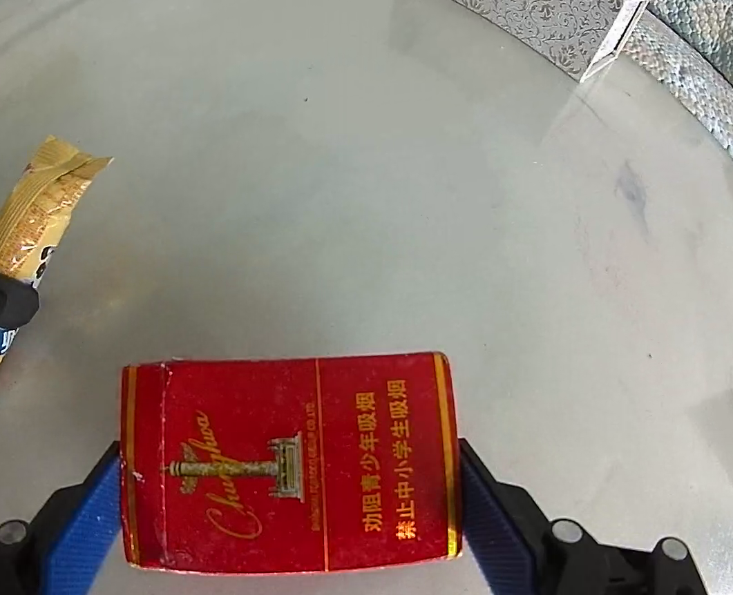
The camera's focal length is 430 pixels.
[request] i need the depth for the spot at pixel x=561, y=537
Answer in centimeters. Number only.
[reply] 6.9
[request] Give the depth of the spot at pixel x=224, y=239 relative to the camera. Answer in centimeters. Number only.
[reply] 16.2
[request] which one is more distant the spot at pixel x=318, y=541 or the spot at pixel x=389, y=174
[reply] spot at pixel x=389, y=174
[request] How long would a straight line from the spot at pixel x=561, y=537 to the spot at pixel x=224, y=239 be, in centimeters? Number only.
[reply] 15.1
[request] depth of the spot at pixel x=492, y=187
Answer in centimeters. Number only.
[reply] 19.9
